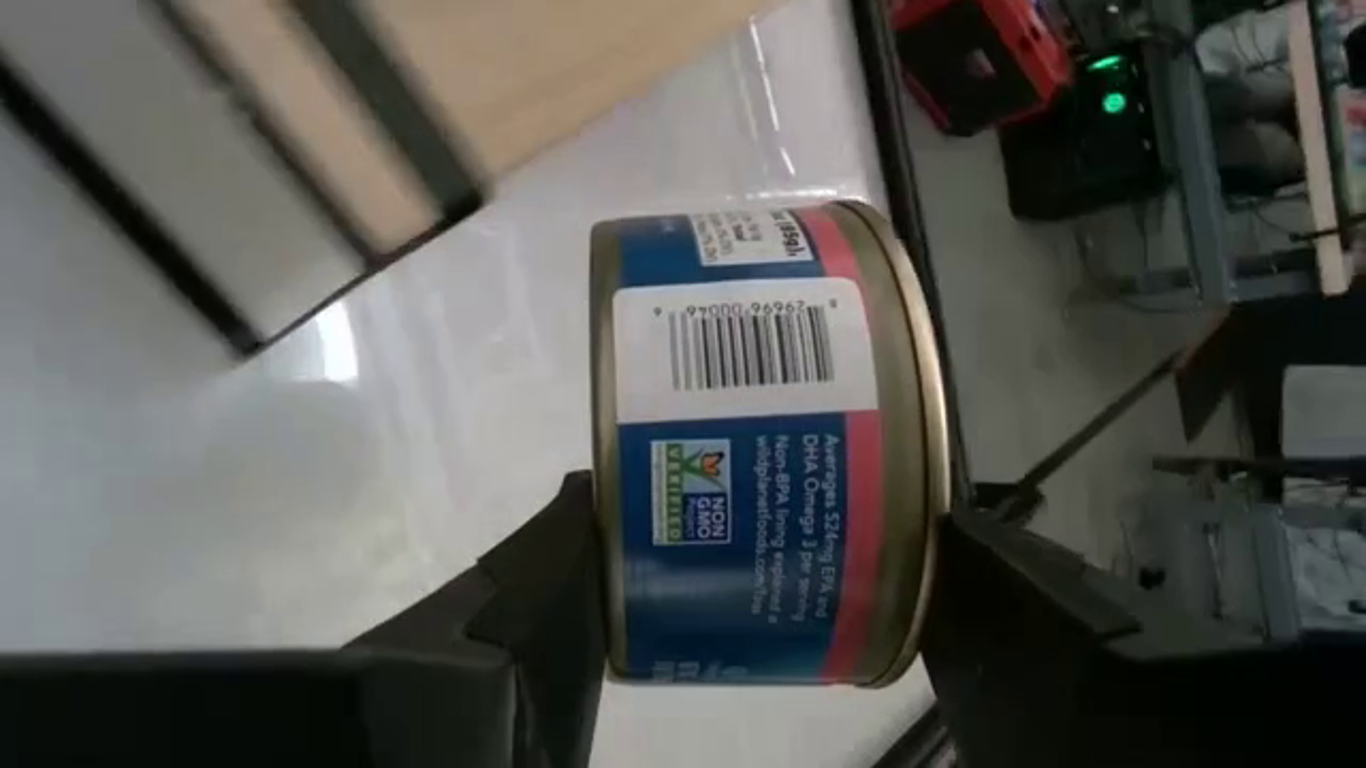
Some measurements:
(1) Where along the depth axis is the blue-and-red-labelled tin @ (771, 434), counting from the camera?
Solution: About 8.7 centimetres from the camera.
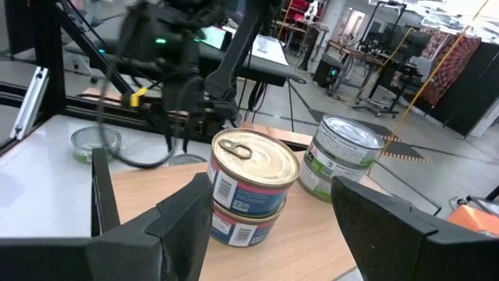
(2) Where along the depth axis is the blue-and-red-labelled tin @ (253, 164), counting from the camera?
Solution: About 22.0 centimetres from the camera.
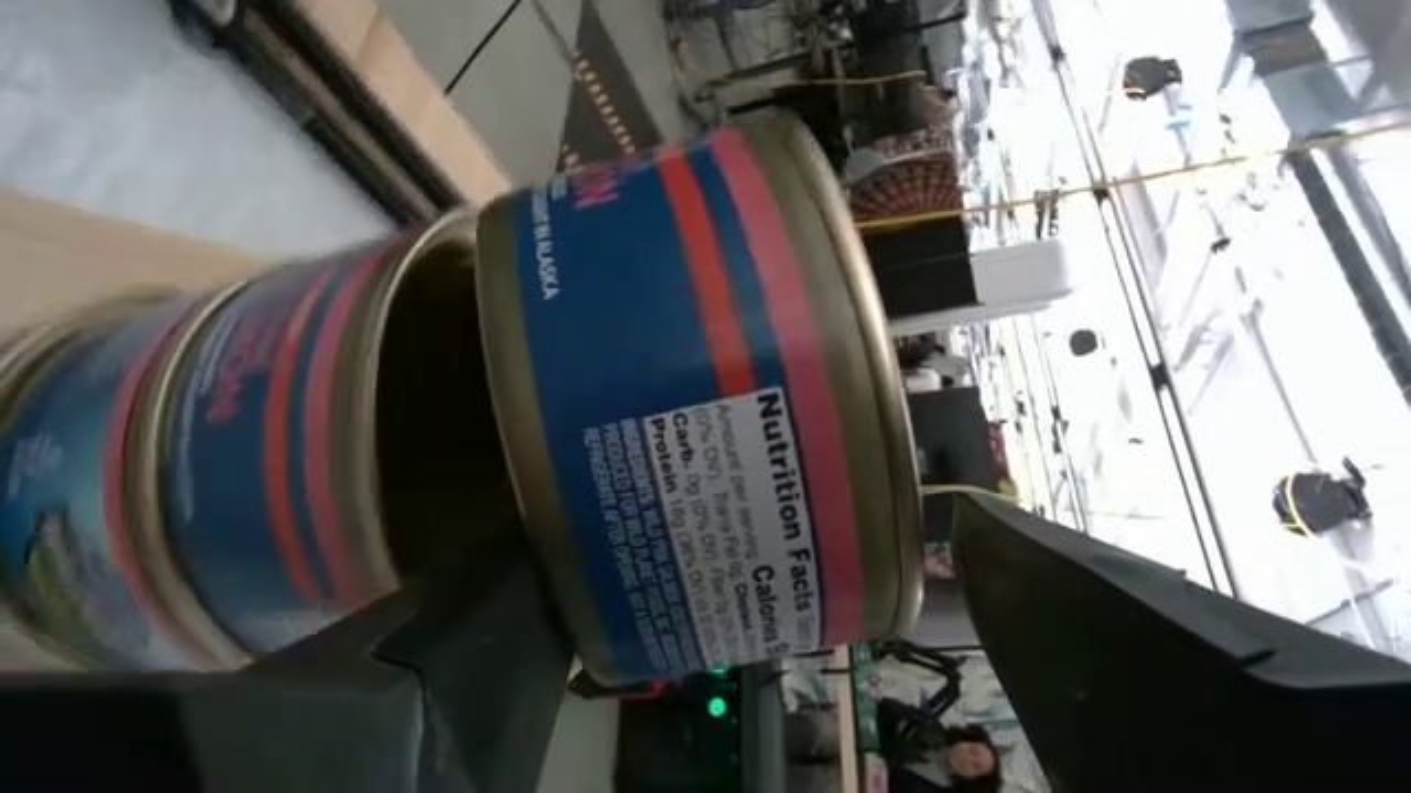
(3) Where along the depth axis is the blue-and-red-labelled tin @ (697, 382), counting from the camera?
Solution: About 7.9 centimetres from the camera.
